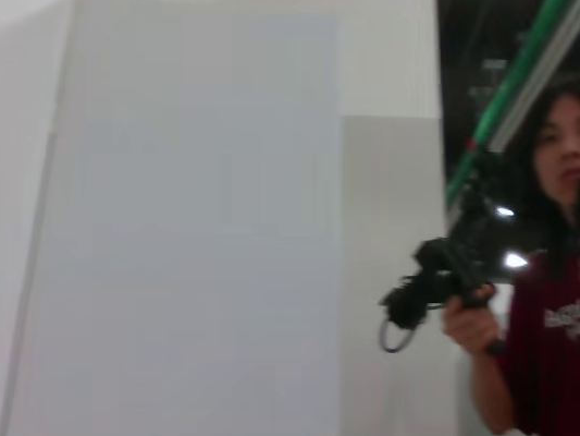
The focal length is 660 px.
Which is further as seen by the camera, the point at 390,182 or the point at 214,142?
the point at 390,182

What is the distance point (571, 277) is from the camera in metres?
1.18

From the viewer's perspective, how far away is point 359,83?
2.27m

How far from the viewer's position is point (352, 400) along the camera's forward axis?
1872 millimetres

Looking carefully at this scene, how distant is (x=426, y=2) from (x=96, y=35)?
173.8cm

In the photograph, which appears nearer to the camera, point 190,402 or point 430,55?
point 190,402

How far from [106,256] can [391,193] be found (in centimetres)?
137.7

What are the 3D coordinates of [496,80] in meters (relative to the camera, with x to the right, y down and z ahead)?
(1.958, -1.307, 6.289)

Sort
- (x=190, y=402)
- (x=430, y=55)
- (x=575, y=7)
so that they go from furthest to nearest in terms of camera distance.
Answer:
(x=575, y=7)
(x=430, y=55)
(x=190, y=402)

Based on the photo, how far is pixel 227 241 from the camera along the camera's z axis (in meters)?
0.87

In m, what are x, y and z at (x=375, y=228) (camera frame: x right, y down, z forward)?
(0.267, 0.032, 2.056)

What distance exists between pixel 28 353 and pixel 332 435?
374 mm

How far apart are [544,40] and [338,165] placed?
438.3 cm

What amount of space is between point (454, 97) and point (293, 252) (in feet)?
20.25

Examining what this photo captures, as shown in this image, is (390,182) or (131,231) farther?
(390,182)

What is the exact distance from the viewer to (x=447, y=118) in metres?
6.97

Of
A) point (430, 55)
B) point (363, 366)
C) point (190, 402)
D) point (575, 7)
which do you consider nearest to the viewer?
point (190, 402)

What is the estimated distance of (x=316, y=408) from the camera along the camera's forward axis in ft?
2.63

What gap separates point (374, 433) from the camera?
184.7cm

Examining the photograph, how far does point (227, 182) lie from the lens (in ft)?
2.94

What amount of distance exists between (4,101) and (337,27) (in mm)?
495

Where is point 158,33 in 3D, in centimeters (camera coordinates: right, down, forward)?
(-19.3, -27.0, 97.3)

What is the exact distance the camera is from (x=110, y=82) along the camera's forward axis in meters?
0.93
